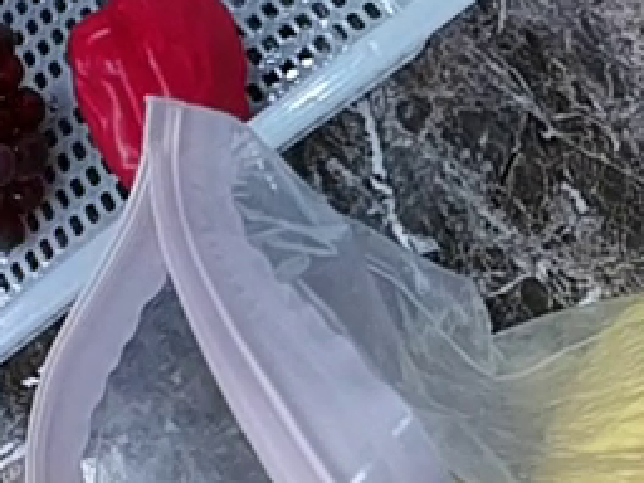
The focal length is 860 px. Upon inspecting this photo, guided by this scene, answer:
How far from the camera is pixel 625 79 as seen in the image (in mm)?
363

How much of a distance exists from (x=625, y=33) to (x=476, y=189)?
3.98 inches

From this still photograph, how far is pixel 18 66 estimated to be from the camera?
37.7 centimetres

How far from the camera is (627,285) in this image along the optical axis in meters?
0.345

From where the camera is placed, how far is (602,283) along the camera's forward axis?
0.347 meters

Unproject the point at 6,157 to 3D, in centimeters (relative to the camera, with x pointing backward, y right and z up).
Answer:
(-36.1, -13.9, 3.5)

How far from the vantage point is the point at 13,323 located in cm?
28.1

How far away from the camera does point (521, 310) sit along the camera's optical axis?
353 millimetres

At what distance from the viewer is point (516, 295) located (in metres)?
0.354

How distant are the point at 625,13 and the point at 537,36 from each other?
4.3cm

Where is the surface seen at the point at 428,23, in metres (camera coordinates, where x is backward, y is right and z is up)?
(-0.276, 0.035, 0.072)

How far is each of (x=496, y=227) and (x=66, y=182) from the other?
0.663ft

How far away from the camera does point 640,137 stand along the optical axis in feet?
1.171

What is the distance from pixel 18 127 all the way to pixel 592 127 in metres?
0.257

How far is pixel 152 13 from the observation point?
0.340 meters

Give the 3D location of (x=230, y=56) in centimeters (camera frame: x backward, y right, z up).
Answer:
(-36.2, -4.0, 7.8)
